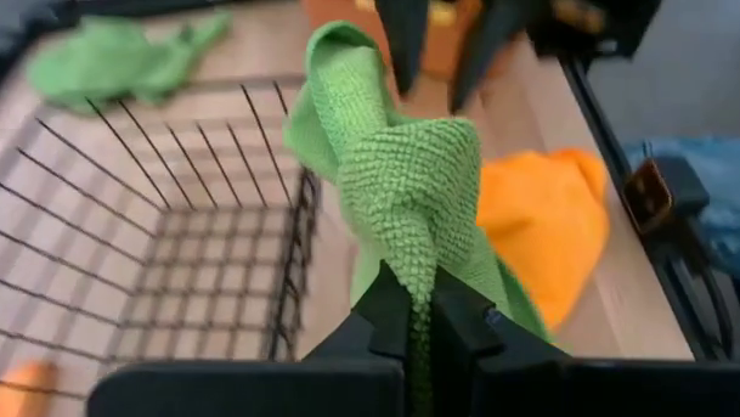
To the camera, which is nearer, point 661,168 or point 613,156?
point 661,168

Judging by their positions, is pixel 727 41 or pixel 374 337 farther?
pixel 727 41

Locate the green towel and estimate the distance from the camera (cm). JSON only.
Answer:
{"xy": [418, 311], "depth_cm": 8.4}

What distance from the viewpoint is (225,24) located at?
0.57 m

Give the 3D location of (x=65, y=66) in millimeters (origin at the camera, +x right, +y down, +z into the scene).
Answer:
(-410, -191, 530)

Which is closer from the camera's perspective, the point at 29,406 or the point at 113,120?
the point at 29,406

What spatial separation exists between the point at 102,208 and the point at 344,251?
0.27m

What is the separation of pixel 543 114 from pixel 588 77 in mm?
83

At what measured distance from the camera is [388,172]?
100mm

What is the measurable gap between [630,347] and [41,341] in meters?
0.47

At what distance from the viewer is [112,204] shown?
414 mm

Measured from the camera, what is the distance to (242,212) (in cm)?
38.4

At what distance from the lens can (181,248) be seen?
0.37 meters

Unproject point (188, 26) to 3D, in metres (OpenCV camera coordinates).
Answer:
(-0.258, -0.260, 0.565)

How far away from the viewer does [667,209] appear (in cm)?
28.0

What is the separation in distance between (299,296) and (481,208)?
0.531ft

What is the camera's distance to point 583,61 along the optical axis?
1.487 ft

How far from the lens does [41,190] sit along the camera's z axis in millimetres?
440
